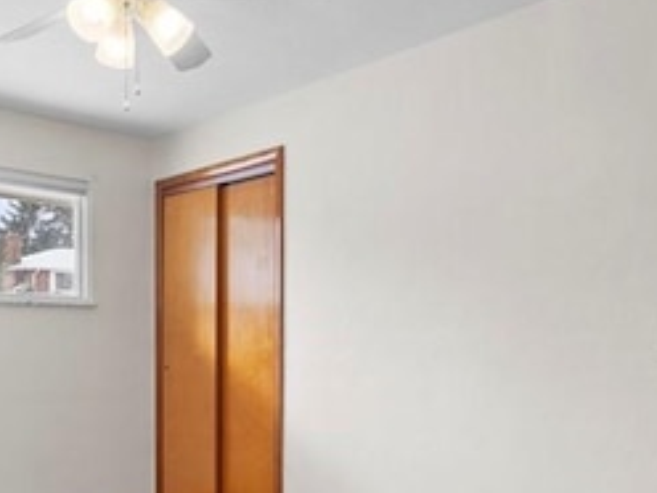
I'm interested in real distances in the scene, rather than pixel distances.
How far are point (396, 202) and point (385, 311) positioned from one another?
463mm

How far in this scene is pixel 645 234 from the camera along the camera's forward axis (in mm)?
2360

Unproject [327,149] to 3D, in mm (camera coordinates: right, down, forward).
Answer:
(-35, -434, 3294)

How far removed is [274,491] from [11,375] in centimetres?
153

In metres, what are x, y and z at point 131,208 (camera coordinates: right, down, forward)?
(-1.23, -0.22, 4.10)

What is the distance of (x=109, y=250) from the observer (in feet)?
13.0

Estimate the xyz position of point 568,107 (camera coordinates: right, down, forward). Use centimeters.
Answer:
(79, -46, 256)

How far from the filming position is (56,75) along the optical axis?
3084mm

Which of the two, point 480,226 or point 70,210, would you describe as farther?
point 70,210

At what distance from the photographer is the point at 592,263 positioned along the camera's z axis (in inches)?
96.6

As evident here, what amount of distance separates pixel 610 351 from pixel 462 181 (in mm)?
835

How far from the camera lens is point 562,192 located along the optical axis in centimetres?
254

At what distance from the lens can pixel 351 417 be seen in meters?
3.07

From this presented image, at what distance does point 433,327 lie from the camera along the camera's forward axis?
283 centimetres

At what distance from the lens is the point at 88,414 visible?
12.3 feet

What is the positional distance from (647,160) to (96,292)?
2834 mm

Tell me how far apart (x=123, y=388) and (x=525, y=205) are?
2.55 meters

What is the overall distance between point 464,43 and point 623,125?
713 millimetres

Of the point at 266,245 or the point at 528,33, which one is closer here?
the point at 528,33

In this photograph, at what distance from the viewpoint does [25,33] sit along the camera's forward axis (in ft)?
6.67
